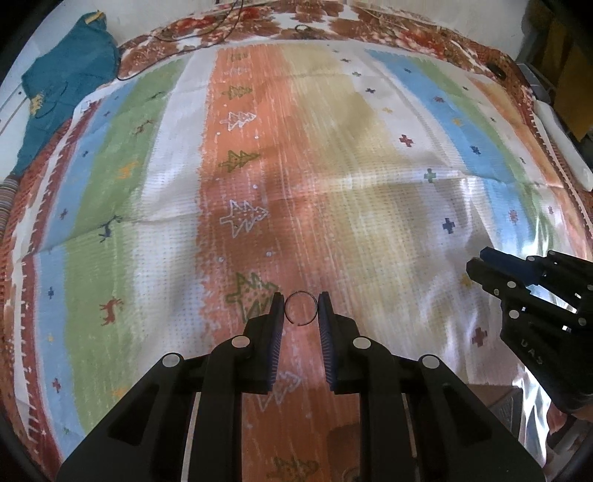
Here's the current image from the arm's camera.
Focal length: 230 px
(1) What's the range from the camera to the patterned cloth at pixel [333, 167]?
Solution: 206 millimeters
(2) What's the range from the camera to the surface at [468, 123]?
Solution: 271 millimeters
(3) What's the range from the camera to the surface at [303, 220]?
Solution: 188 millimeters
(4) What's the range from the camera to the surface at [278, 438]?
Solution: 120 millimeters
